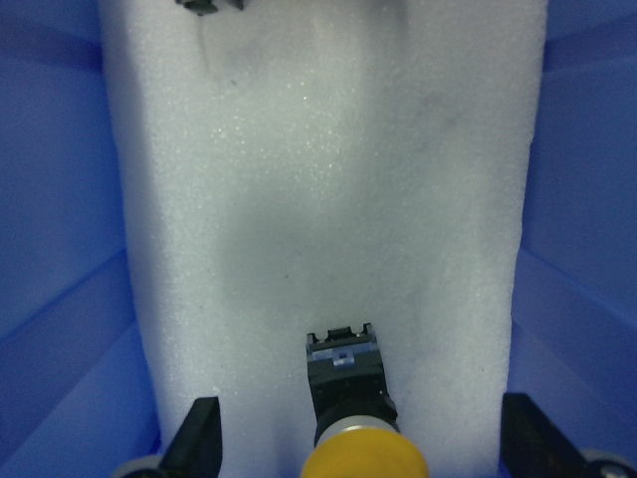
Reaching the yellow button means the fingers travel 0.0 inches to the right, 0.1 inches down and 1.0 inches back.
